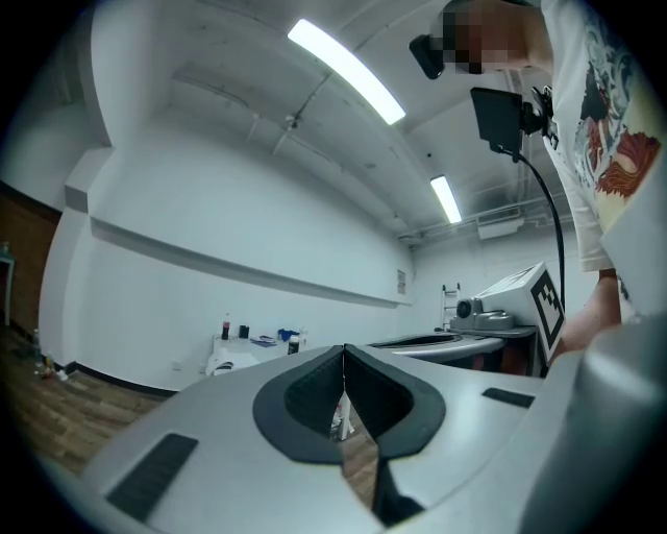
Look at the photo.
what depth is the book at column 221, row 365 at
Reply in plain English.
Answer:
It's roughly 2.2 ft from the lens.
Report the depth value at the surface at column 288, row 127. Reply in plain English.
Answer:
Roughly 4.7 ft.
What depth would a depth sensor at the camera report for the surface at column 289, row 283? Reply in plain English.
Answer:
The surface at column 289, row 283 sits about 6.3 ft away.
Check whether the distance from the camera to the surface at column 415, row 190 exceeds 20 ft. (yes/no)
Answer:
No
